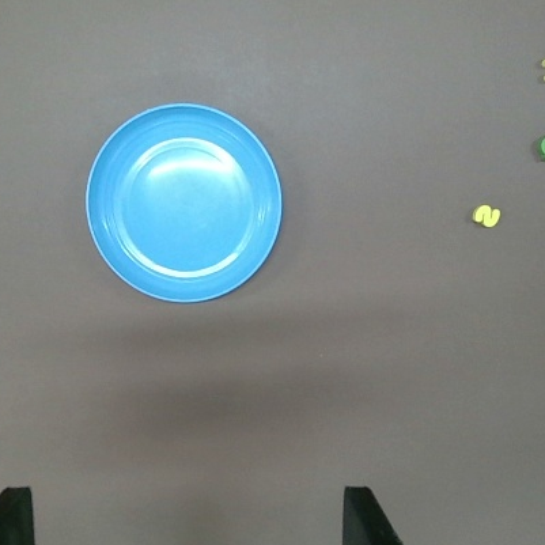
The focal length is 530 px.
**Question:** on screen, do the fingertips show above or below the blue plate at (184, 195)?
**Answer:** below

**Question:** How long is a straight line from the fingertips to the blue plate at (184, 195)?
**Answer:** 41.7 cm

